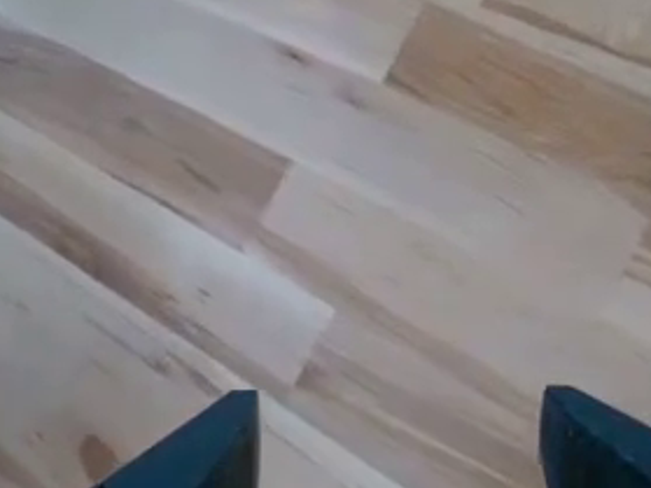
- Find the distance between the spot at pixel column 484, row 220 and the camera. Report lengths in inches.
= 11
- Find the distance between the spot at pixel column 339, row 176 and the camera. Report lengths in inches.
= 12
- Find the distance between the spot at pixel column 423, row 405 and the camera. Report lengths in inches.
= 11
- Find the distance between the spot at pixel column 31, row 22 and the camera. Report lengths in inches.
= 16
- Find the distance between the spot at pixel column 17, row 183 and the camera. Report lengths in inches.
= 15
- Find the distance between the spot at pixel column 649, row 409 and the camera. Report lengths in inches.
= 10
